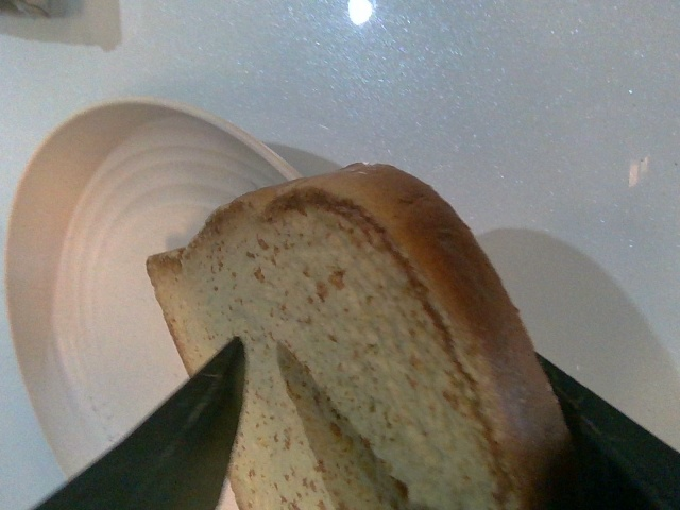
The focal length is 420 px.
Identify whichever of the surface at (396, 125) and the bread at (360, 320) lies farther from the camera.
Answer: the surface at (396, 125)
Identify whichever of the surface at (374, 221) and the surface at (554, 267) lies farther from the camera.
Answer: the surface at (554, 267)
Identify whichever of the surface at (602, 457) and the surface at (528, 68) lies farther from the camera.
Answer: the surface at (528, 68)
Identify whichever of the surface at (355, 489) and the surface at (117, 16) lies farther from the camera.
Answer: the surface at (117, 16)
